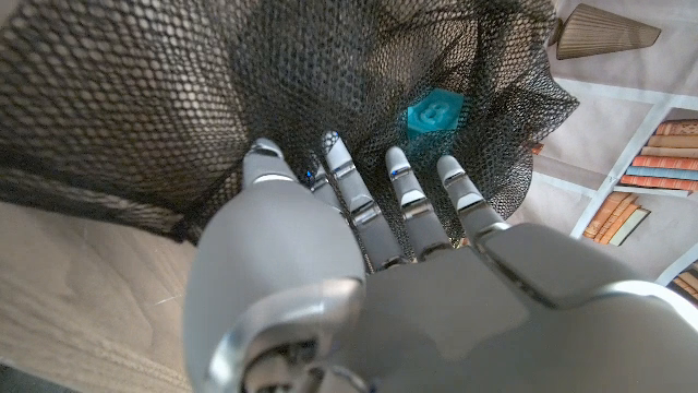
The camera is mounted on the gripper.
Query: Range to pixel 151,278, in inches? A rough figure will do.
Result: 5
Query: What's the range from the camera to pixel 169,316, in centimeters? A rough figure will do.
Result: 15
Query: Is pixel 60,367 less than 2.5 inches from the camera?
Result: No
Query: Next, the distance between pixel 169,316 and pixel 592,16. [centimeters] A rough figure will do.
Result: 68
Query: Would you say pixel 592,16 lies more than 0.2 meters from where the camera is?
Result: Yes
